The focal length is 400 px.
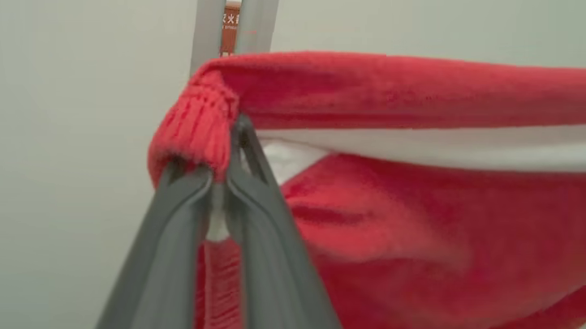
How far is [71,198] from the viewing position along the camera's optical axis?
1.357 ft

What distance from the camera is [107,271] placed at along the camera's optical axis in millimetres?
474

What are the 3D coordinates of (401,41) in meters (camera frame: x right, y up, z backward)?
(0.125, 0.144, -0.482)

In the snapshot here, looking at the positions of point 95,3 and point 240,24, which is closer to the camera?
point 95,3

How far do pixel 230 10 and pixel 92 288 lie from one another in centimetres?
37.5

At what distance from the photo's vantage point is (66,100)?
36.4 cm

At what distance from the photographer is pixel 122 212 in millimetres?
447

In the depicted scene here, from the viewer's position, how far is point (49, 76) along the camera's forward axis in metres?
0.347

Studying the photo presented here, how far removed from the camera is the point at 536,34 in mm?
568

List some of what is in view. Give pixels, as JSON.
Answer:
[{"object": "red knit garment", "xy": [456, 230]}]

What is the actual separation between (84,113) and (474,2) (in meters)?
0.470

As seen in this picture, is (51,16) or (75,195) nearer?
(51,16)

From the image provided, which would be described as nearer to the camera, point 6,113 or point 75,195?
point 6,113

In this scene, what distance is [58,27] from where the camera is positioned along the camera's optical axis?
0.331 metres

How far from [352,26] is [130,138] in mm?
276

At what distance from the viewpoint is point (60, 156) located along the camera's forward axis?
387 millimetres

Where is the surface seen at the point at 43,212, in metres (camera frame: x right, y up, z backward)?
(-0.275, -0.058, -0.407)

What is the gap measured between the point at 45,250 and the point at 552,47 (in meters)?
0.697
